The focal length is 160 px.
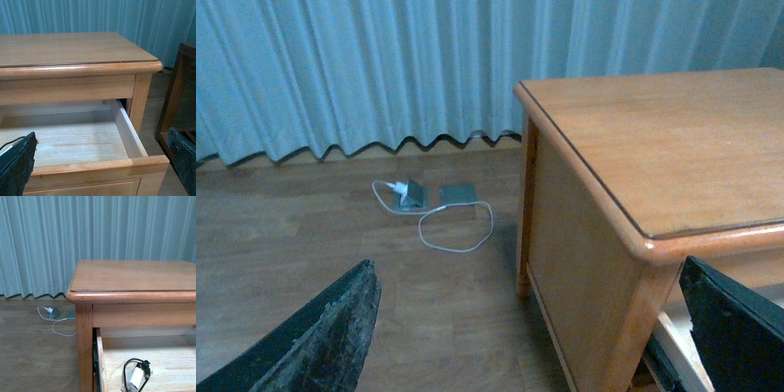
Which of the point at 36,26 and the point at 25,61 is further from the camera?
the point at 36,26

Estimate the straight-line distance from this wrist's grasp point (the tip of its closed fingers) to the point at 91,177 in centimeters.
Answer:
16.7

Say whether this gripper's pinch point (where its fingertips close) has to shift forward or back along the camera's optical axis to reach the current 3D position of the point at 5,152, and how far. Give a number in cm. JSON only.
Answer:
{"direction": "back", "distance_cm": 2.3}

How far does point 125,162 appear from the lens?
240mm

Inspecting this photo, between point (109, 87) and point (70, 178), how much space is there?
21.7 centimetres

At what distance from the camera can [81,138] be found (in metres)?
0.423

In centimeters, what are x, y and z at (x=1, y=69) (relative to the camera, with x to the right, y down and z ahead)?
(-19.4, -5.7, 31.1)

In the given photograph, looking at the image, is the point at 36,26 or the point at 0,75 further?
the point at 36,26

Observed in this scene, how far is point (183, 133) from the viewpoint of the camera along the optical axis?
0.874 m

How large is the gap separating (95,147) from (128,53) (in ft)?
0.813

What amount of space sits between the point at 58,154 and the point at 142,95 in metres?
0.248

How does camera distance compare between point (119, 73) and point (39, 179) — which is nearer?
point (39, 179)

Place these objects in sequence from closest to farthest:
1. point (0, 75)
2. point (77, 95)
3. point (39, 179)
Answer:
point (39, 179), point (0, 75), point (77, 95)

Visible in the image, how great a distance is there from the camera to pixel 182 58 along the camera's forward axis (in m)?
0.668

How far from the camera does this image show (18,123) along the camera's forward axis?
0.464 meters

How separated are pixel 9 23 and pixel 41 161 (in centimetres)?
109.5

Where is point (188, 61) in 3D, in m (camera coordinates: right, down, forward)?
(0.361, -0.148, 0.675)

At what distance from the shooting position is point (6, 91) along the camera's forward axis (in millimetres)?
342

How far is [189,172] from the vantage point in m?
0.083

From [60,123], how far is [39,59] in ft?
0.655

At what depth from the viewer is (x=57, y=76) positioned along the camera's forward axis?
334 millimetres

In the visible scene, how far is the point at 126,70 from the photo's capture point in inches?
13.85

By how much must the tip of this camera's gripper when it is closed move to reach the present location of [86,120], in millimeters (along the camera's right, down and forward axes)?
(-36, 44, 388)

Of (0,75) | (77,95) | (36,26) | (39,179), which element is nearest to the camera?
(39,179)

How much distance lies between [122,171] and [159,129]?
699mm

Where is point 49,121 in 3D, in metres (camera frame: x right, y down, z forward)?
(-0.145, 0.069, 0.480)

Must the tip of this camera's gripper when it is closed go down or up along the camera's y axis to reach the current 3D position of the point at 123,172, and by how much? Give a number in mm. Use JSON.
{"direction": "down", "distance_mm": 87}
